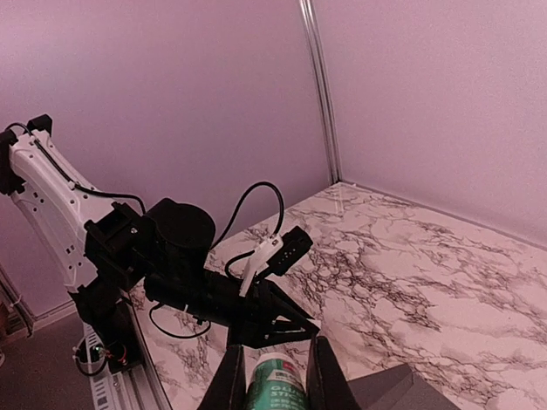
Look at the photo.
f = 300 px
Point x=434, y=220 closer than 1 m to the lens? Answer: yes
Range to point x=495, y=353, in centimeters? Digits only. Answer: 31.5
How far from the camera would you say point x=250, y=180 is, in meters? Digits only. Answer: 0.854
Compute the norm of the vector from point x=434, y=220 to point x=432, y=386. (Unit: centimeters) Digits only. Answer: 43.6
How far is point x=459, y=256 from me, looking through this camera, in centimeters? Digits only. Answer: 51.9
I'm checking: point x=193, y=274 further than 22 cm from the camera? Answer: yes
